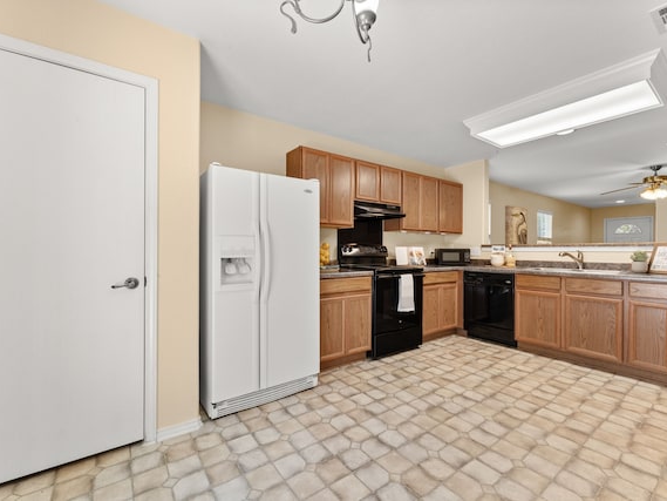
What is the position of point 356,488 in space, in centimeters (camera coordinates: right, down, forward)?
(11, 114, 147)

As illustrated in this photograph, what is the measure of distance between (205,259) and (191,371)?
741 mm

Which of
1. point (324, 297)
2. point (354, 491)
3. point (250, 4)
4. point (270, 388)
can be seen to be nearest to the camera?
point (354, 491)

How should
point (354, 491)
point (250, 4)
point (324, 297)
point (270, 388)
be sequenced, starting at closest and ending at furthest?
point (354, 491) → point (250, 4) → point (270, 388) → point (324, 297)

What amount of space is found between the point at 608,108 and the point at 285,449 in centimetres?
370

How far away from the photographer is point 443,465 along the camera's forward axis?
1.64m

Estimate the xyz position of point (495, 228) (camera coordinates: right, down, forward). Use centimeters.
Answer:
(323, -44, 614)

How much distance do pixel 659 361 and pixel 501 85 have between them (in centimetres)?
268

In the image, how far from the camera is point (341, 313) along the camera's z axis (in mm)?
2979

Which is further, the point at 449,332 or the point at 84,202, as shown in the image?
the point at 449,332

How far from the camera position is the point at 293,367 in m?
2.43

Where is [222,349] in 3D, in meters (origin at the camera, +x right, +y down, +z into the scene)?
(-0.77, 0.68, 2.10)

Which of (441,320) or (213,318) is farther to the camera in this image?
(441,320)

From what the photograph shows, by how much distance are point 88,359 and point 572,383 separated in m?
3.58

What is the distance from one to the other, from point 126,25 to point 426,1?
174 cm

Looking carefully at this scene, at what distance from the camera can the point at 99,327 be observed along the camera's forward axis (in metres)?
1.69

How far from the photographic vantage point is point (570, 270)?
11.4ft

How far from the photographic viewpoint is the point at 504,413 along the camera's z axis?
7.01ft

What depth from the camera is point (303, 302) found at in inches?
98.3

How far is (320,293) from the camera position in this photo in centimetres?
283

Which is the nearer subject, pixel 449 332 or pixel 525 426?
pixel 525 426

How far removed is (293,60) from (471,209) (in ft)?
11.7

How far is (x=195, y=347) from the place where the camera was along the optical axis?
1996mm
